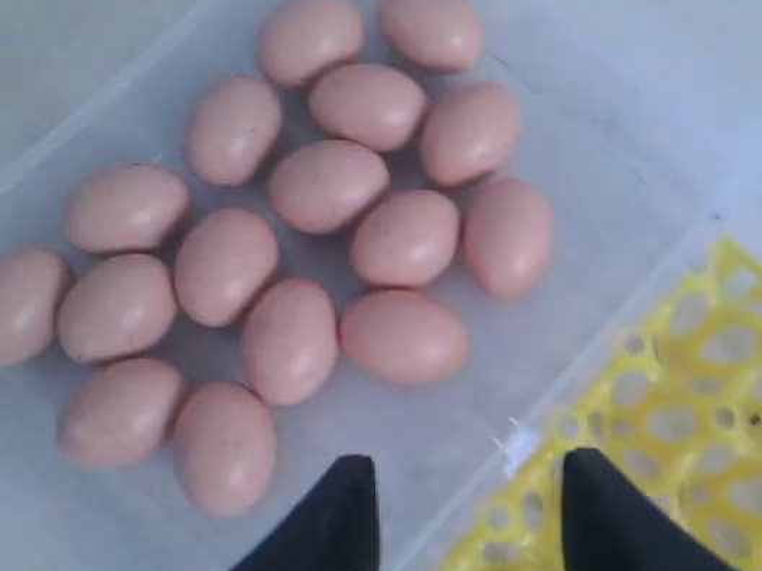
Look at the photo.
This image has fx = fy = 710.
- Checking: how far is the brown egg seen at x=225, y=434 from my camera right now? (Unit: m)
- About 0.303 metres.
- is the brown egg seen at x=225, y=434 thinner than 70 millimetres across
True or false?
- True.
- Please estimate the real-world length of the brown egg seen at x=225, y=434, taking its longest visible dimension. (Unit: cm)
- About 5.7 centimetres.
